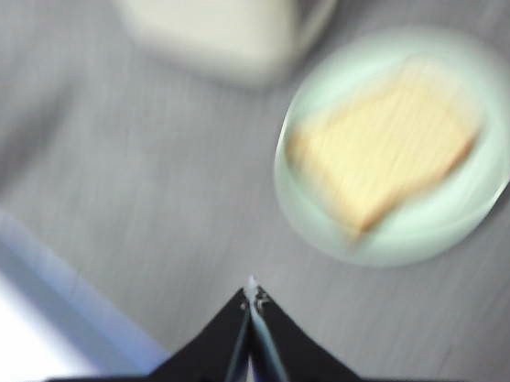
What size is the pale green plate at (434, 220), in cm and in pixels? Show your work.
Real size: about 22.8 cm
Edge pixels: (304, 81), (492, 207)
Apparent size = sqrt((492 - 304)^2 + (207 - 81)^2) = 226 px
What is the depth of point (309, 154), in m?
0.402
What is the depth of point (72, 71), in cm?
57.7
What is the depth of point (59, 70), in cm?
58.6
